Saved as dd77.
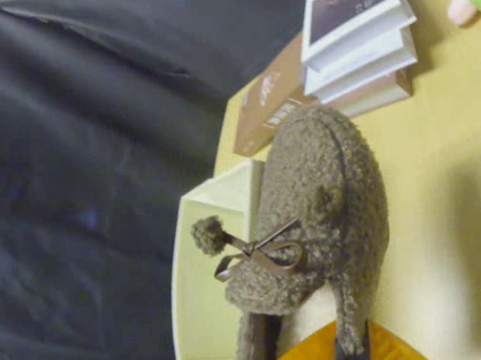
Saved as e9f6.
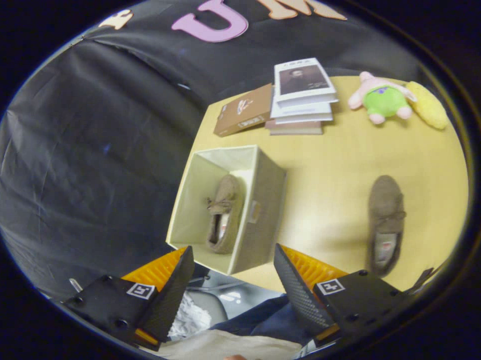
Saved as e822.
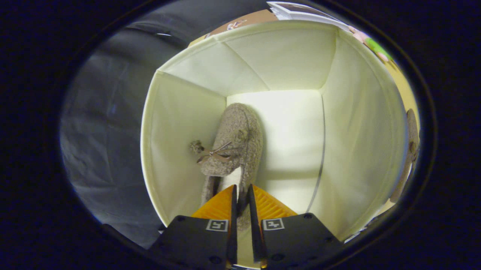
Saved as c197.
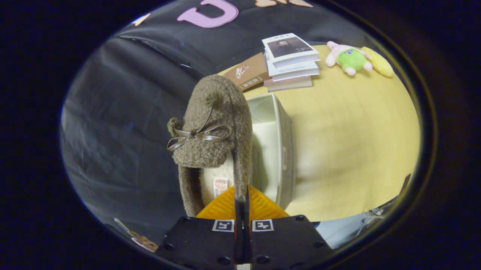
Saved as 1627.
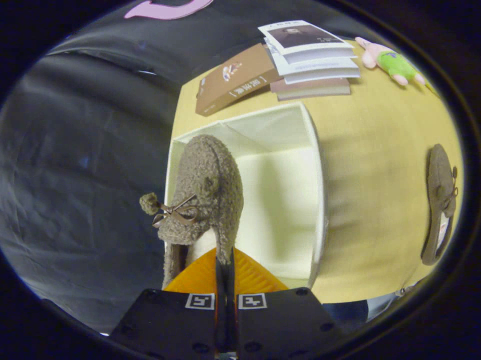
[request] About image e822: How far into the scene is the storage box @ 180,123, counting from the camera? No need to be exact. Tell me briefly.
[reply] Looks like 16 centimeters.
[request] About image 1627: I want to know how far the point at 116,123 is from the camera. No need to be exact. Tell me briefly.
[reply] Its depth is about 50 centimeters.
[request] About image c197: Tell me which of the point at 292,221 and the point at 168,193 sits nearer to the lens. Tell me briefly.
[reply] The point at 292,221 is nearer.
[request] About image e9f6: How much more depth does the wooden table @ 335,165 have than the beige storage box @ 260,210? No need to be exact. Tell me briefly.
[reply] Just about 6 centimeters.
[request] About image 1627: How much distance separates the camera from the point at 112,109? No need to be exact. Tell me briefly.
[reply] Maybe 47 centimeters.
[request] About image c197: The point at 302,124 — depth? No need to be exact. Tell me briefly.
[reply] It's 34 centimeters away.
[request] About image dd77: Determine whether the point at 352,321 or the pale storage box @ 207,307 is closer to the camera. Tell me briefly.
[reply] The point at 352,321, by the look of it.
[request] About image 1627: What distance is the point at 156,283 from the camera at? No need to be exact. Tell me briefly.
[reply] It's roughly 57 centimeters from the lens.
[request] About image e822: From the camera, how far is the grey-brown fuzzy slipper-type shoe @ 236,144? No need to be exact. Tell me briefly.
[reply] It's 15 centimeters away.
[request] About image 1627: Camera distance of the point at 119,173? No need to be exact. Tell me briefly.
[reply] The depth is 53 centimeters.
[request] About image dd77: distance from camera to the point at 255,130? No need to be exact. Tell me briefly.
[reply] The camera is 60 centimeters from the point at 255,130.
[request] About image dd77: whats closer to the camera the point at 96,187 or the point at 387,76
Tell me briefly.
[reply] Should be the point at 387,76.
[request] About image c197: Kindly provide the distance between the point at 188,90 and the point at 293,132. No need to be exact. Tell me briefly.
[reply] Somewhere around 76 centimeters.
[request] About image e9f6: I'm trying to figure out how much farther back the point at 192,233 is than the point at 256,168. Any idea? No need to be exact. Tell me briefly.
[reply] The point at 192,233 is farther by 11 centimeters.
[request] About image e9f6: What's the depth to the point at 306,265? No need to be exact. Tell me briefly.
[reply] 10 centimeters.
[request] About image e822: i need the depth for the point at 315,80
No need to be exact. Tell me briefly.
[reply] The camera is 14 centimeters from the point at 315,80.
